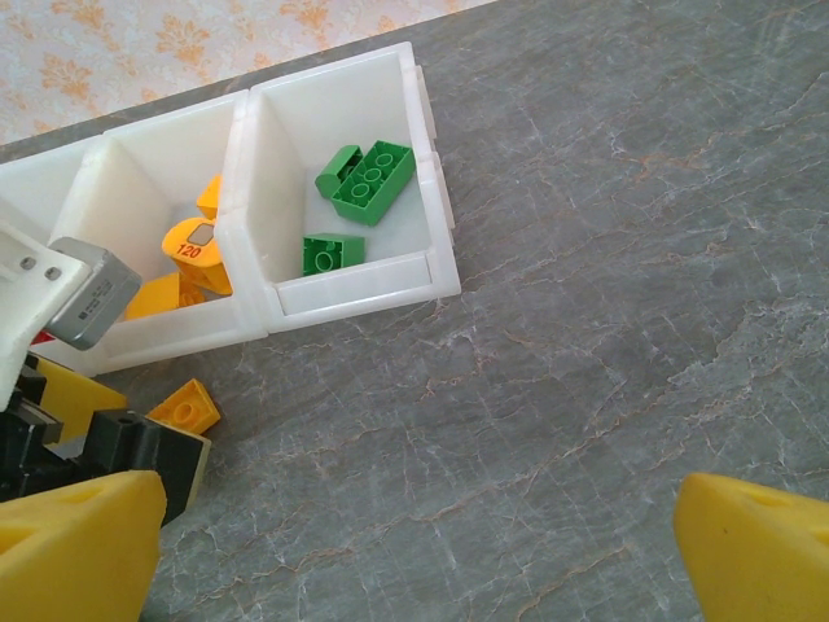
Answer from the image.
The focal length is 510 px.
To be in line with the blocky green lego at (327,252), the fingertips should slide 2.4 in left.
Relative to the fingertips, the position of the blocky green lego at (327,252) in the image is higher.
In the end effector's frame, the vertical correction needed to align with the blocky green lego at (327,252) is 1.6 in down.
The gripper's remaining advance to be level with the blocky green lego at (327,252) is 9.8 in.
